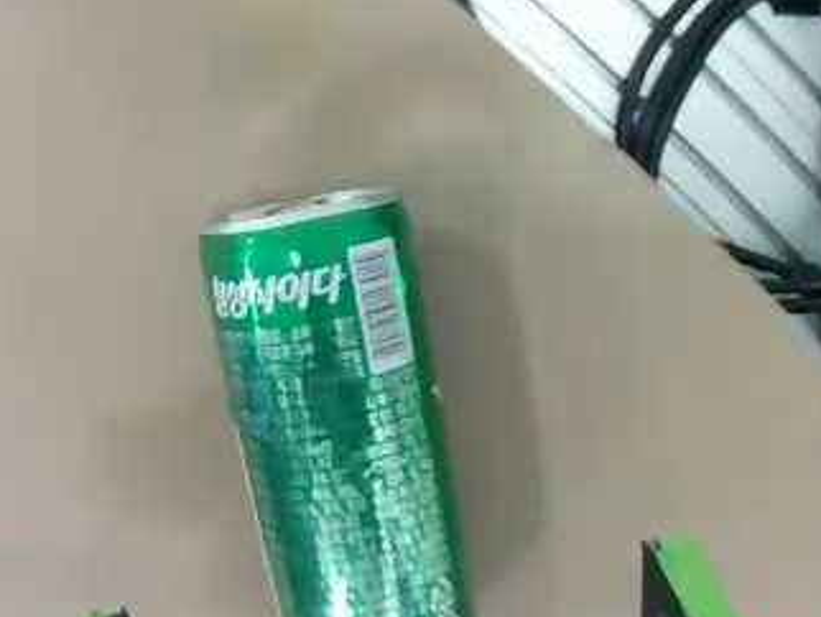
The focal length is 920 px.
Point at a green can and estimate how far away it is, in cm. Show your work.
Location: (314, 276)
Endpoints: (247, 476), (445, 437)
Size in the image = √((445 − 247)² + (476 − 437)²) = 202 px
Physical size ≈ 4.6 cm
Depth = focal length × physical size ÷ size in the image = 920 × 4.6 ÷ 202 = 21.0 cm
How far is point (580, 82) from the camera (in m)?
0.356
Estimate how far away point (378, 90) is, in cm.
22.9
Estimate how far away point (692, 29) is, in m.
0.343
